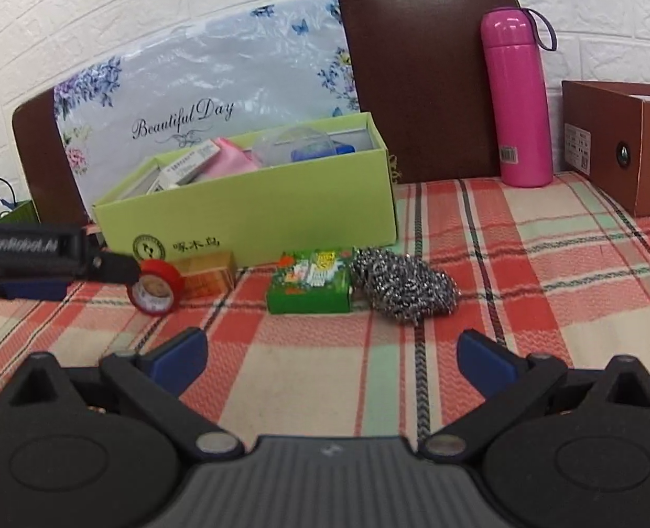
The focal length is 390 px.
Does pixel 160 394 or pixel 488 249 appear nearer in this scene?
pixel 160 394

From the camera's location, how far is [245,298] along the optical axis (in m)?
0.309

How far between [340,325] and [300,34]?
1.112 ft

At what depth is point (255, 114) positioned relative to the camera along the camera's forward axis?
1.499ft

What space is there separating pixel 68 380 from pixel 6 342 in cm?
36.7

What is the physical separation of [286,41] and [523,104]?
27.9cm

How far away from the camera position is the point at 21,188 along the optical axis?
620 millimetres

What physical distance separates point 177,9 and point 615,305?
1.923 ft

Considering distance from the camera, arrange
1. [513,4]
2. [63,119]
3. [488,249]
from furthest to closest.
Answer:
[63,119] > [513,4] > [488,249]

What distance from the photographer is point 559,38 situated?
35.9 centimetres

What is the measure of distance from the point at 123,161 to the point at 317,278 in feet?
1.367

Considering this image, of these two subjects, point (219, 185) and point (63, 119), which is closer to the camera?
point (219, 185)

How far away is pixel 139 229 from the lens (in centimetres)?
33.3

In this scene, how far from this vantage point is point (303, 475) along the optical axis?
5.2 centimetres

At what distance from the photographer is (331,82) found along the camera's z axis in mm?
423

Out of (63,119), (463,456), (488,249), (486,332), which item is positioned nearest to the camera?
(463,456)

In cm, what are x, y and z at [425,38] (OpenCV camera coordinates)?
(11.5, -25.4, 37.9)

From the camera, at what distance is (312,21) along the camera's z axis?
39.0 centimetres

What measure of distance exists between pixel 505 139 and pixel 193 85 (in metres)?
0.389

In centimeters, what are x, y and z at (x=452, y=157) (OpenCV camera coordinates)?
(15.4, -12.7, 44.2)

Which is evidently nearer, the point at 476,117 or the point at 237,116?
the point at 476,117

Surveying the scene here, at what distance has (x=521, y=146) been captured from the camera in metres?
0.363

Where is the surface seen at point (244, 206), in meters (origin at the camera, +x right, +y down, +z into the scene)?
(-0.067, -0.048, 0.319)
